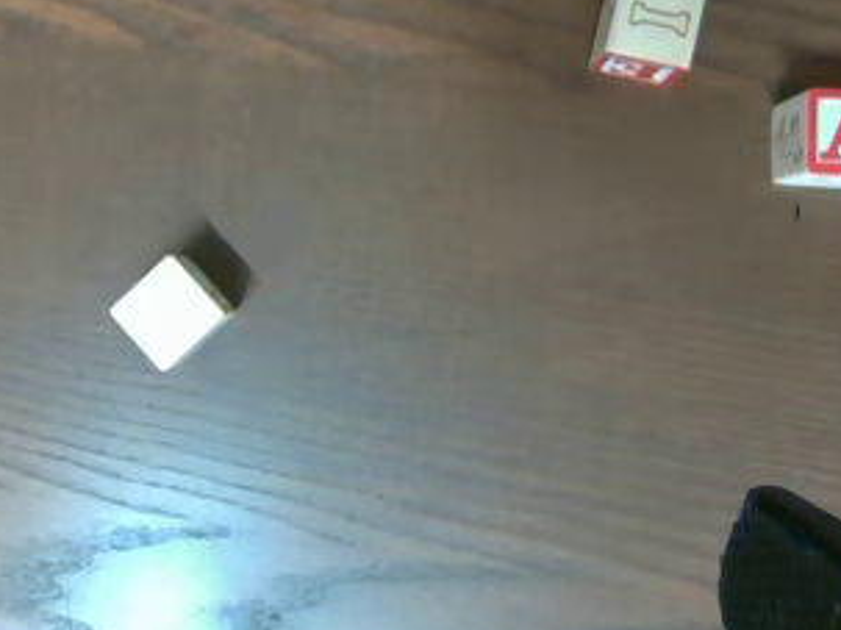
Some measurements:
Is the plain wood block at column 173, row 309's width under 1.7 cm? Nope
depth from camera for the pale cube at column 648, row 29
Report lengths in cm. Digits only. 31.1
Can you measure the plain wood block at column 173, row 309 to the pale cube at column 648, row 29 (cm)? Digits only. 19.2
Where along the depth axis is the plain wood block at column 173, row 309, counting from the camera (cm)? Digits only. 32.0
